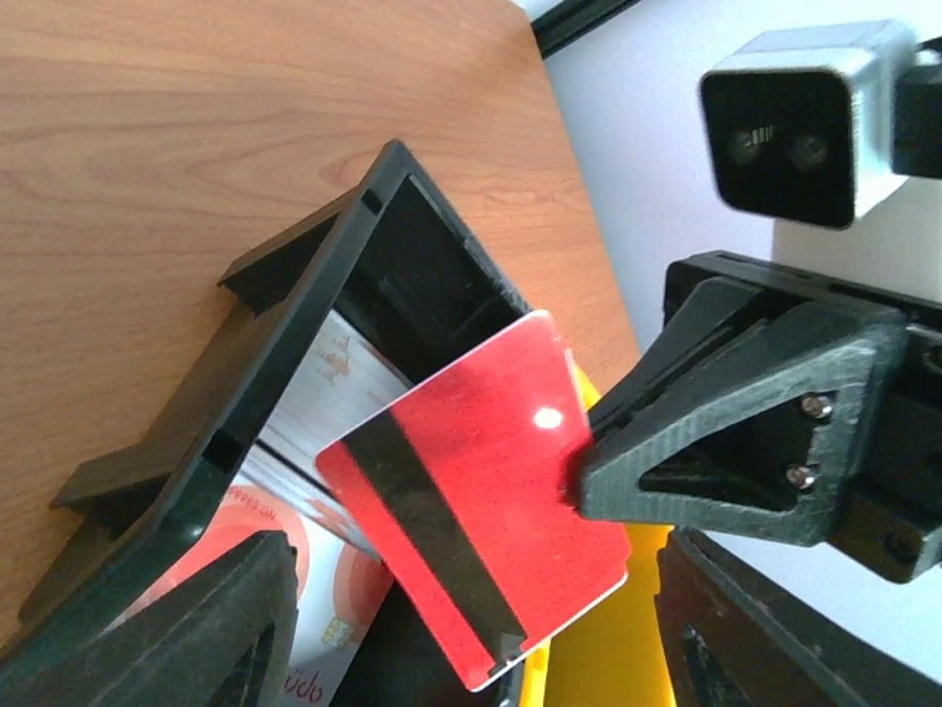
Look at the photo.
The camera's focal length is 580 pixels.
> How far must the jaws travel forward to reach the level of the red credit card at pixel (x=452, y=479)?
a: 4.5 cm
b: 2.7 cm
b
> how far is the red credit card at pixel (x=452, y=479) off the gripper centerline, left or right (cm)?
0.5 cm left
